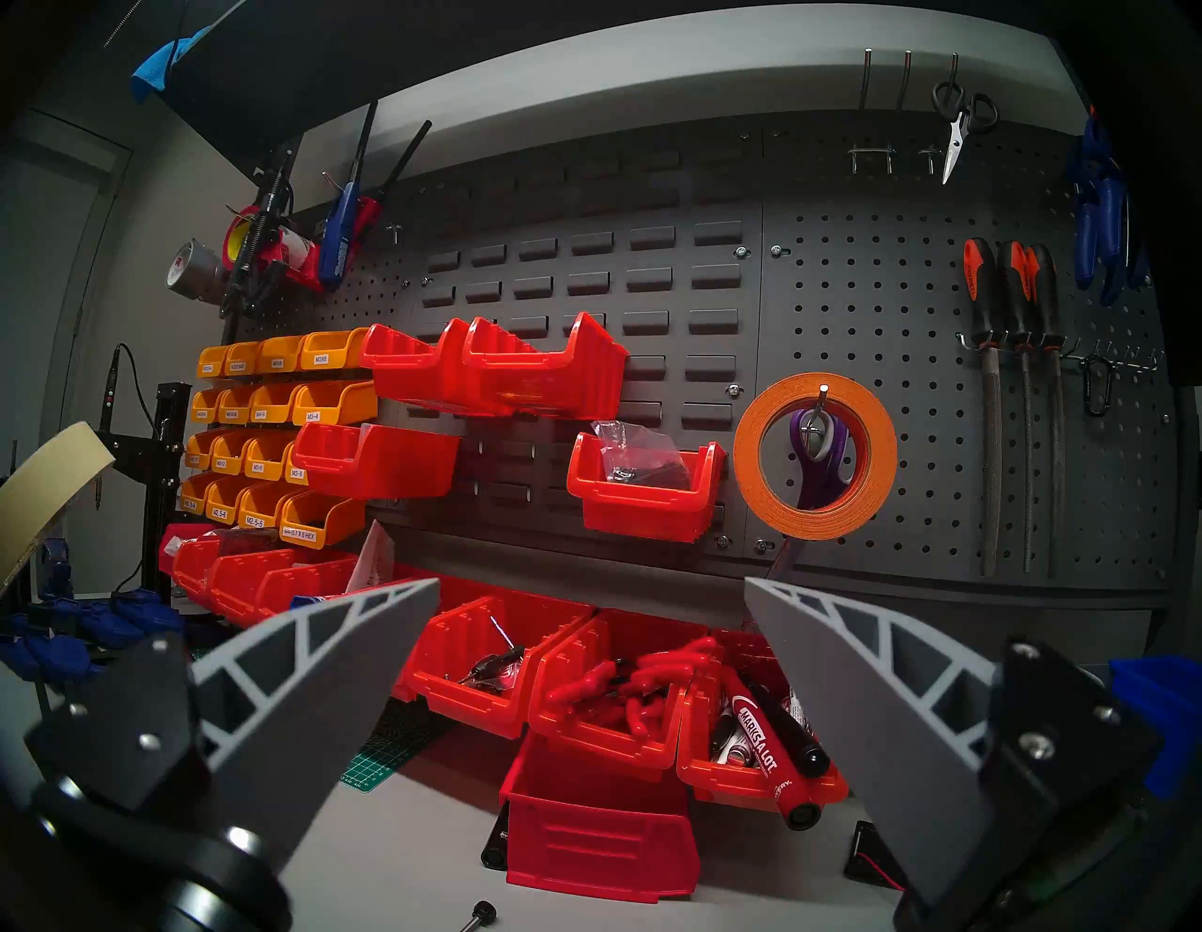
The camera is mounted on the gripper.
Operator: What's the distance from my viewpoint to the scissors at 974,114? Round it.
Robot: 0.30 metres
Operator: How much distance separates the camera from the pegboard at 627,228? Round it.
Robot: 0.52 metres
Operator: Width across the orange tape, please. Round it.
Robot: 0.11 metres
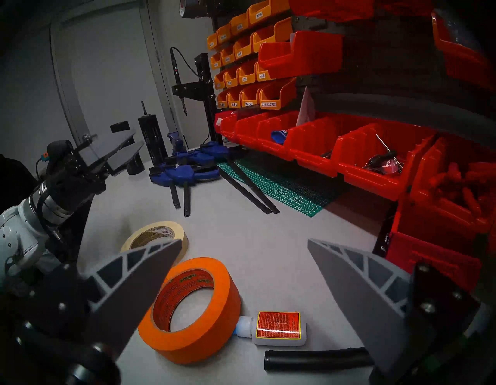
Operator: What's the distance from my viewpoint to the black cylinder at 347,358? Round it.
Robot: 0.14 metres
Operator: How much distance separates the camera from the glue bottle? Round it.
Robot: 0.18 metres
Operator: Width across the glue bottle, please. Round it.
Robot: 0.03 metres
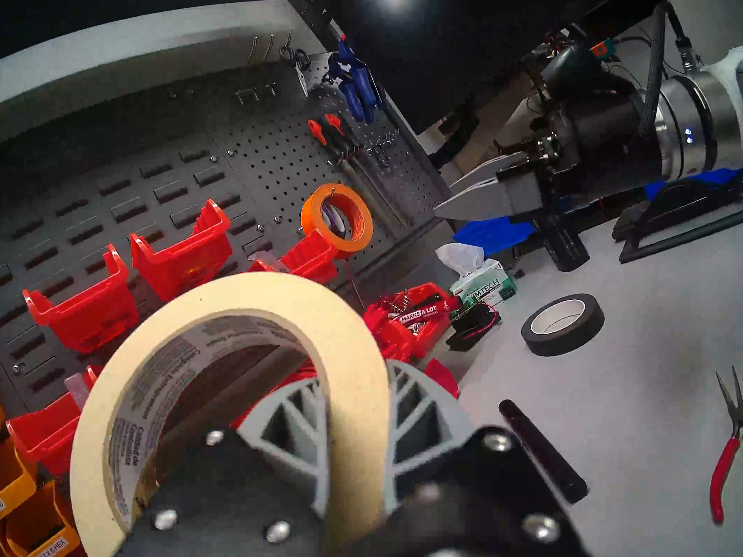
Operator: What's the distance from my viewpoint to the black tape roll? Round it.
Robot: 0.44 metres
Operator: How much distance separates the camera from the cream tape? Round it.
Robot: 0.13 metres
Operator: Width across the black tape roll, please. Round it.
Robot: 0.11 metres
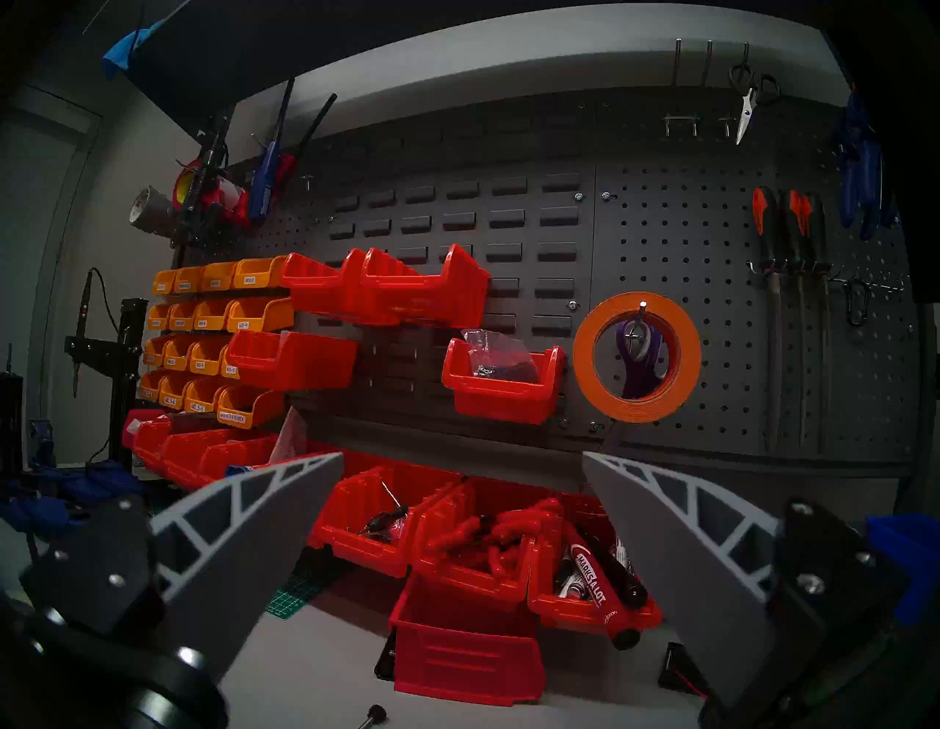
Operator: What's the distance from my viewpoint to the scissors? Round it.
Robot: 0.30 metres
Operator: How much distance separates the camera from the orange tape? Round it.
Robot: 0.30 metres
